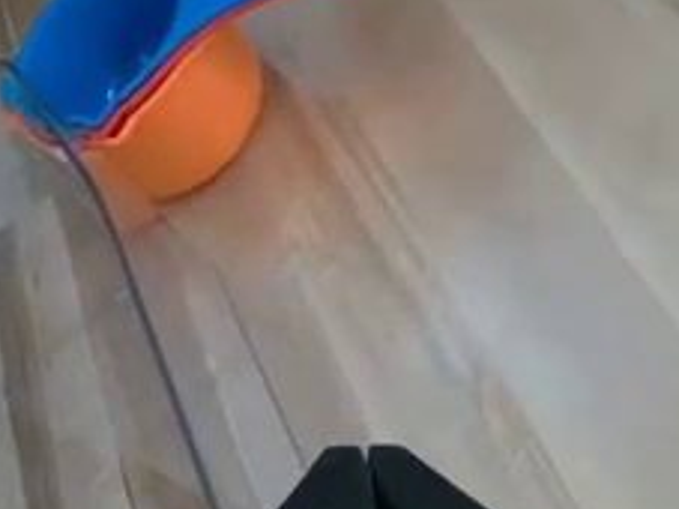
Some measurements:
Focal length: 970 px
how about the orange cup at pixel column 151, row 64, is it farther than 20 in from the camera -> no
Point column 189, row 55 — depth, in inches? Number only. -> 13
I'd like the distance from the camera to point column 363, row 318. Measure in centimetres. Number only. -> 31
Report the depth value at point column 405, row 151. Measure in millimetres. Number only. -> 336
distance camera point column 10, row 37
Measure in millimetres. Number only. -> 495
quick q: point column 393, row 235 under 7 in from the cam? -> no
